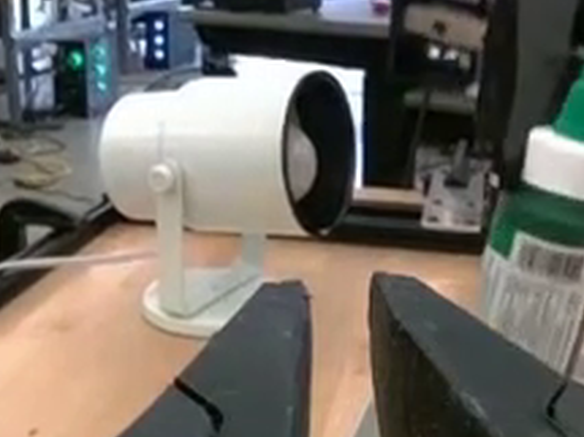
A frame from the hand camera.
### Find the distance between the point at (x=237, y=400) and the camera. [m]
0.073 m.

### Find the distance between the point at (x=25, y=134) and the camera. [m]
4.146 m.

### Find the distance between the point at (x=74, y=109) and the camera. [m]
4.430 m.

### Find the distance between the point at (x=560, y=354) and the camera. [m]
0.260 m.

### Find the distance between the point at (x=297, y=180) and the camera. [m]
0.577 m.

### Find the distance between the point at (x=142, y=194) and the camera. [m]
0.580 m.

